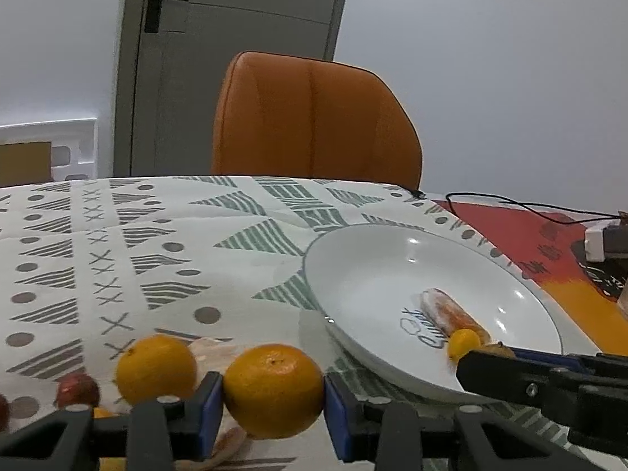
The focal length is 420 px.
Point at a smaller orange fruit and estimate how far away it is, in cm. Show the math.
Location: (271, 385)
Edges: (273, 343), (273, 438)
Span in the image = 438 - 343 = 95 px
Real span ≈ 3.4 cm
Depth = focal length * real span / span in the image = 420 * 3.4 / 95 = 15.0 cm
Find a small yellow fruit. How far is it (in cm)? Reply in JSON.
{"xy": [159, 365], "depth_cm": 19.2}
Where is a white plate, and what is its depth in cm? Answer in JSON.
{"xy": [368, 276], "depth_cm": 33.5}
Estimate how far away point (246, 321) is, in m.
0.277
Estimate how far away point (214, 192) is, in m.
0.458
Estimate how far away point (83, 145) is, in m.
1.430
